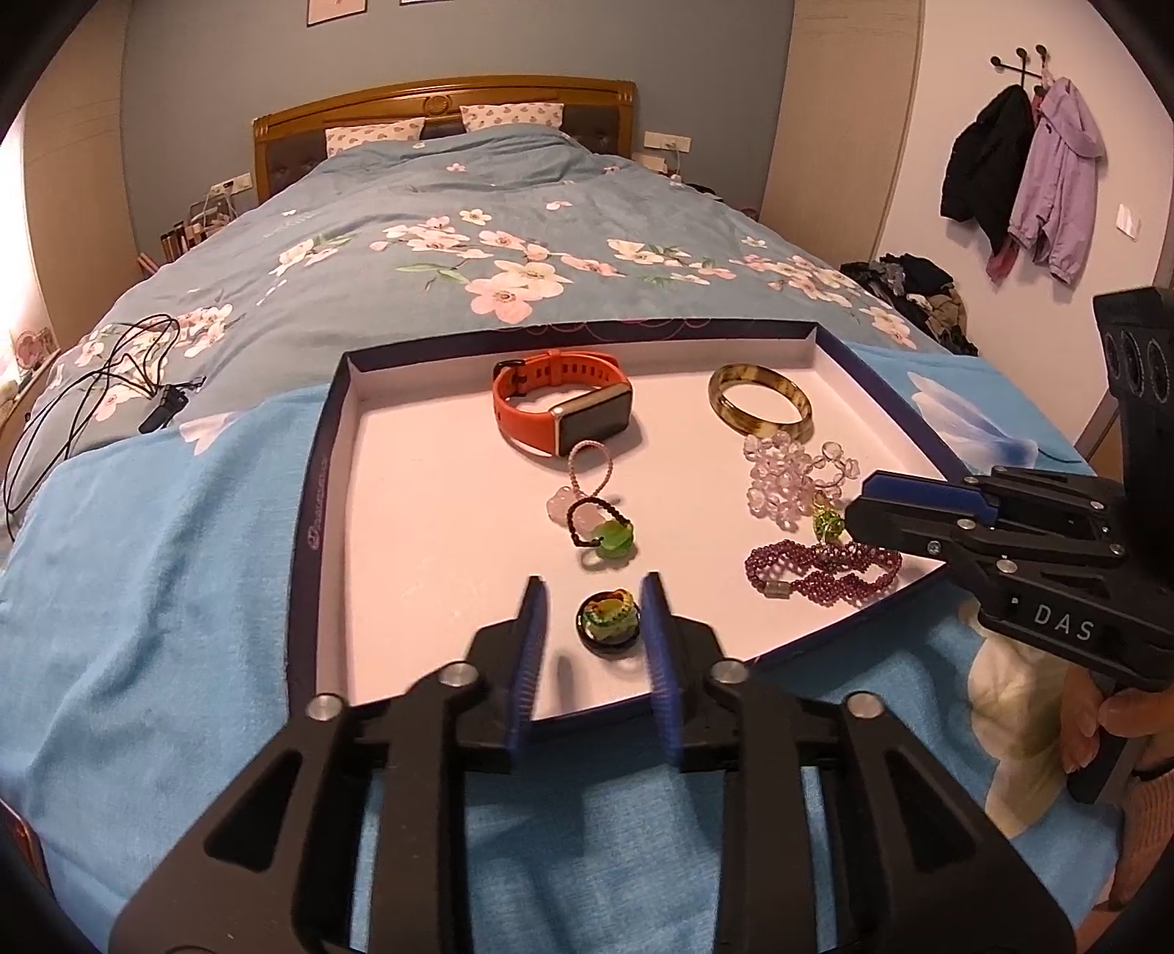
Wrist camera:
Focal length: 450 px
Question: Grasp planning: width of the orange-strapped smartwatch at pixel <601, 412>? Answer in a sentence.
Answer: A gripper closing on the orange-strapped smartwatch at pixel <601, 412> needs an opening of about 62 millimetres.

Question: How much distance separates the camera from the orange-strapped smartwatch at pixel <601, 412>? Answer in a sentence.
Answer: The z-distance from the camera to the orange-strapped smartwatch at pixel <601, 412> is 196 millimetres.

